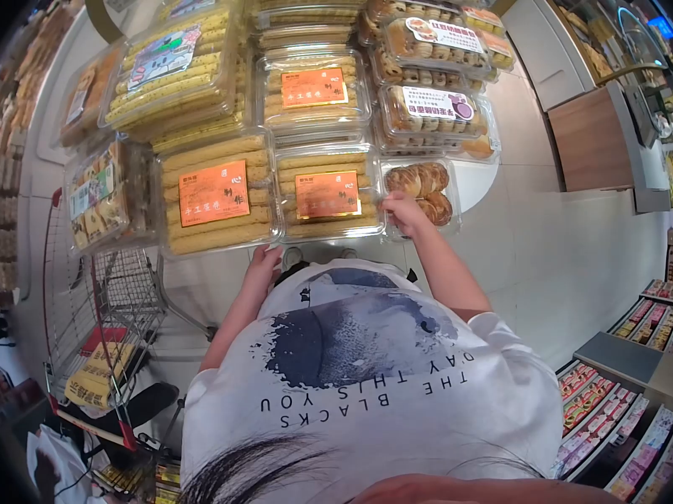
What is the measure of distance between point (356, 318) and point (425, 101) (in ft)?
1.29

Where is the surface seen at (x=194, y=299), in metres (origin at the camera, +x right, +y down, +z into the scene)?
(-0.799, 0.269, 1.274)

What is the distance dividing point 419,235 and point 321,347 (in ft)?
1.02

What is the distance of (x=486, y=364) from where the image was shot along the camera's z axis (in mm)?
189

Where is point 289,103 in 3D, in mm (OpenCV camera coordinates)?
(-96, -293, 442)

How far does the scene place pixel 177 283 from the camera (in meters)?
1.26

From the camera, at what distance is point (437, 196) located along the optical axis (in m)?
0.64

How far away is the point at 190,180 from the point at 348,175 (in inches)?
12.12

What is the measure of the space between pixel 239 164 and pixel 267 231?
118 millimetres

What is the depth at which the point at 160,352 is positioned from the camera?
1259 mm

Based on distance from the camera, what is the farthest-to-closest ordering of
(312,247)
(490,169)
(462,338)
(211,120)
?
(312,247) > (490,169) > (211,120) > (462,338)

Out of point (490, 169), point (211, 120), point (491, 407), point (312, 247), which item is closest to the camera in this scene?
point (491, 407)

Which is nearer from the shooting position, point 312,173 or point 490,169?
point 312,173

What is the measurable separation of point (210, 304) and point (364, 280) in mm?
1164

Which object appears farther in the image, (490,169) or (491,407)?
(490,169)

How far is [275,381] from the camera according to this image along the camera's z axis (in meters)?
0.21

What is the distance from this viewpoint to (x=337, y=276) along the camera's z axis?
360 millimetres

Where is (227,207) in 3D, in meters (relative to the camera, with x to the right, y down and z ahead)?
(-0.173, -0.070, 0.381)

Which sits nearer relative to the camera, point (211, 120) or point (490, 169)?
point (211, 120)

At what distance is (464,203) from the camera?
721mm

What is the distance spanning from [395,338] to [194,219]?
352 mm

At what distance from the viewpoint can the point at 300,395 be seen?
0.20 meters

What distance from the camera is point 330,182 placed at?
513mm
